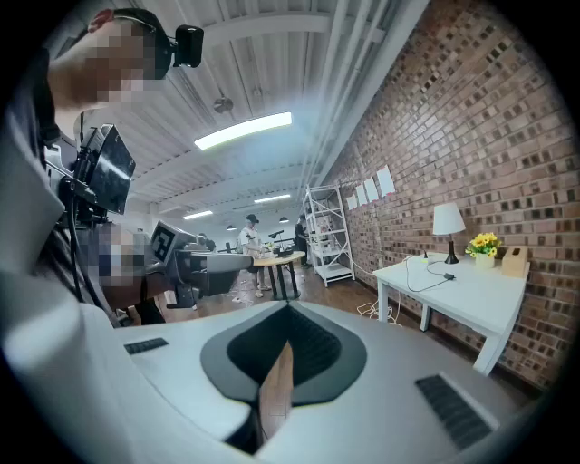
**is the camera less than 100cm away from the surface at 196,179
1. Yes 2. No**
2

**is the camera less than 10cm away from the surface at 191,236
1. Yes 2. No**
2

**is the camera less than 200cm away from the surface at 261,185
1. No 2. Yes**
1

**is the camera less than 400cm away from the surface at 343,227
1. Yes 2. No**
1

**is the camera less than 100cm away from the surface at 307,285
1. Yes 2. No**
2

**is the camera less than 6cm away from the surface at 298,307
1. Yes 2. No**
2

